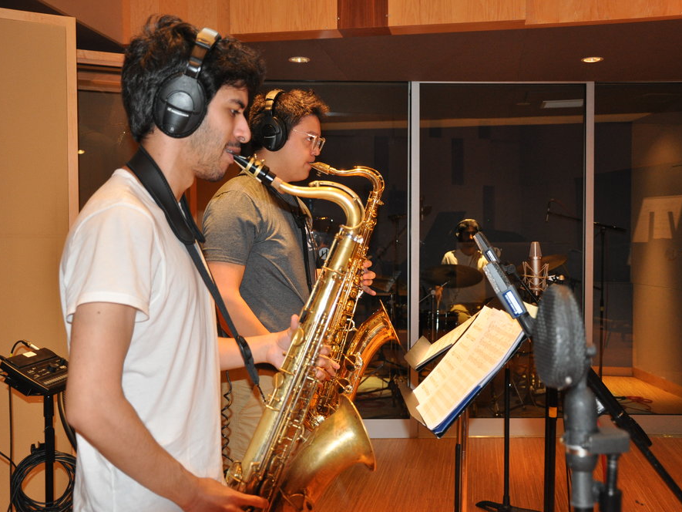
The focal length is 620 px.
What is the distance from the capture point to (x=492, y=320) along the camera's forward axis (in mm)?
2160

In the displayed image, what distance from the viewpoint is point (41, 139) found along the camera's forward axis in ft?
10.3

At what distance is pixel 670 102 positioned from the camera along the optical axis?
5133 millimetres

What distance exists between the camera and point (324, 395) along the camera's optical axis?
106 inches

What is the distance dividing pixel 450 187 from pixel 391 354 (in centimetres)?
150

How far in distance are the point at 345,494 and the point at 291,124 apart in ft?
7.93

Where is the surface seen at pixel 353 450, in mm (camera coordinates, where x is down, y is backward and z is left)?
(640, -2032, -40)

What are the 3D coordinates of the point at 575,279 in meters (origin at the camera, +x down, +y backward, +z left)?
(0.20, -5.20, -1.96)

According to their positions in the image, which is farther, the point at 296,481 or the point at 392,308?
the point at 392,308

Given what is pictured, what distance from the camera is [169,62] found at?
1378 mm

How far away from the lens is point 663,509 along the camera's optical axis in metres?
3.65

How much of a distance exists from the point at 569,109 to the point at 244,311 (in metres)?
3.97

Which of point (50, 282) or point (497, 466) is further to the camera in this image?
point (497, 466)

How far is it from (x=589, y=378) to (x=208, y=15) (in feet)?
10.6

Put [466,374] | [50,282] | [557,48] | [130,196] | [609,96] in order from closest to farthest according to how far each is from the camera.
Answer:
[130,196], [466,374], [50,282], [557,48], [609,96]

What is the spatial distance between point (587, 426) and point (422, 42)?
11.1ft

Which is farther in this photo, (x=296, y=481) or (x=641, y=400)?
(x=641, y=400)

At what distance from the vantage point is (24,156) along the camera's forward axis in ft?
10.2

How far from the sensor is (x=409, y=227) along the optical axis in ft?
17.0

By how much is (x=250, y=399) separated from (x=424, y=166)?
328 cm

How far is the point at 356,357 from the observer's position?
315 cm

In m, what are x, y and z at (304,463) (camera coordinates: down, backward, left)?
(0.68, -2.01, 0.12)

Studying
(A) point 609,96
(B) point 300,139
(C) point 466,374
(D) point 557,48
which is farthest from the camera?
(A) point 609,96
